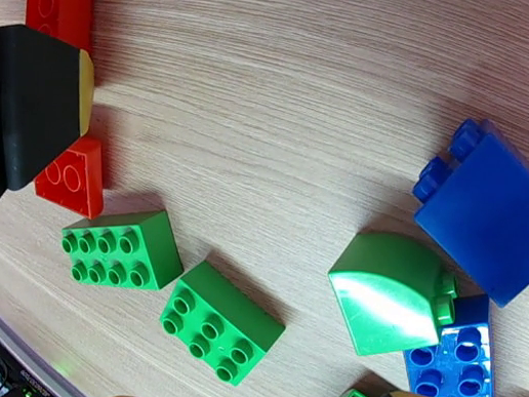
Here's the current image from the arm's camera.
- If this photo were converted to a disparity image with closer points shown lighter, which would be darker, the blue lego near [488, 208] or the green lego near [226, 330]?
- The green lego.
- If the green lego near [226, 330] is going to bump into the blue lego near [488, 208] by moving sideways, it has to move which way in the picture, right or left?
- Right.
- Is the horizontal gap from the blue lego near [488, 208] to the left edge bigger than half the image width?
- Yes.
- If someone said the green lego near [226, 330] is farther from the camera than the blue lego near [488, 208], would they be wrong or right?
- Right.
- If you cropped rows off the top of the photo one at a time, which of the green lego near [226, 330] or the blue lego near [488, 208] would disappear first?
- The blue lego.
